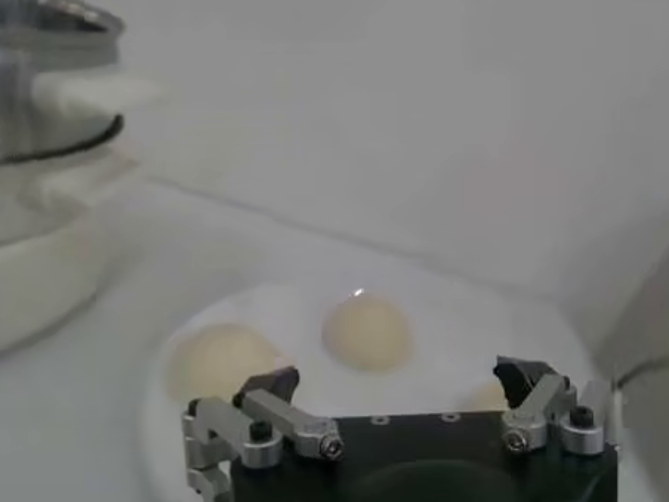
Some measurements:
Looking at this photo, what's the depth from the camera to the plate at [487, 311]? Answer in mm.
588
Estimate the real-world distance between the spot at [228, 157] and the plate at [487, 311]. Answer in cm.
38.8
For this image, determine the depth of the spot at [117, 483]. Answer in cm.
29.4
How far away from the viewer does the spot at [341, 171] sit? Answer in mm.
634
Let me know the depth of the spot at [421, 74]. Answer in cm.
56.2
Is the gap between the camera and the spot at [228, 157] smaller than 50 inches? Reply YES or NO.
YES
